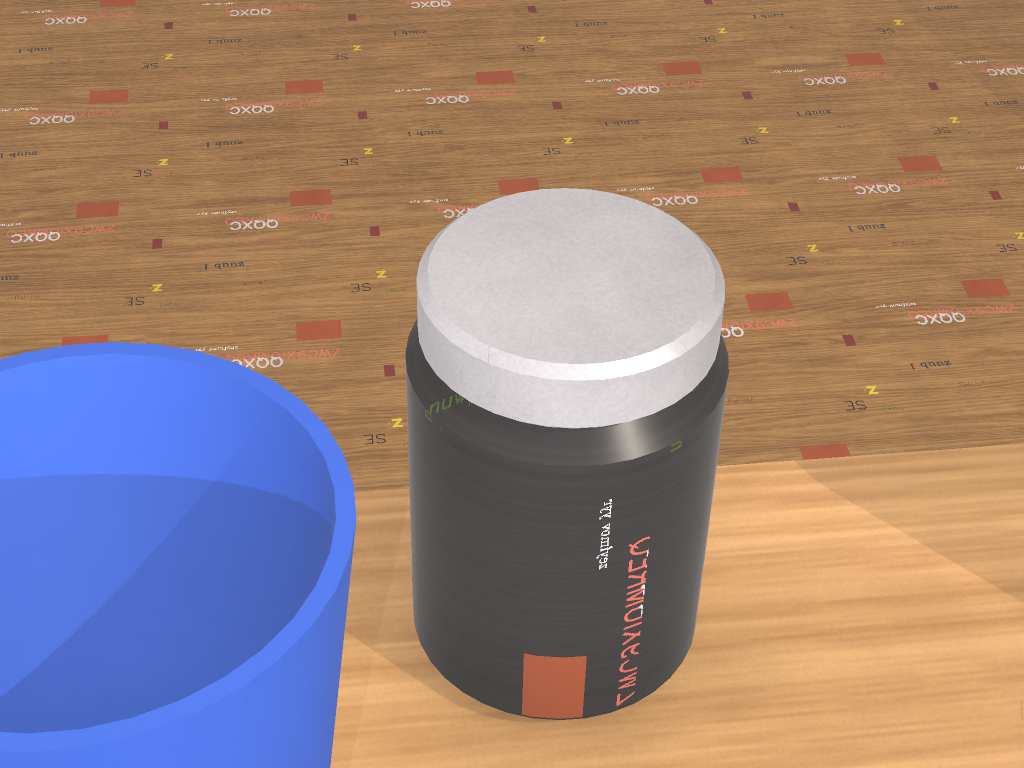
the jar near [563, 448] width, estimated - 59 millimeters
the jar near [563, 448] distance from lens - 309 millimeters
